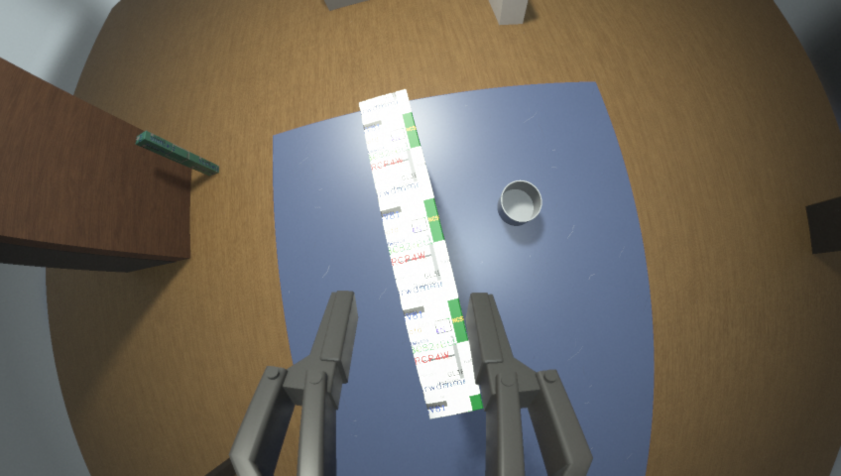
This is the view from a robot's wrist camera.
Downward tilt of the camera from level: 81 degrees
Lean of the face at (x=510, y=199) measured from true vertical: 90 degrees
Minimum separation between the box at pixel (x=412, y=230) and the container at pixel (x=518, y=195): 3in
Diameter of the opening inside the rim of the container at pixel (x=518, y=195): 2in
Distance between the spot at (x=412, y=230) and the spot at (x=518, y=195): 9in
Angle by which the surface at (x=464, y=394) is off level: 0 degrees
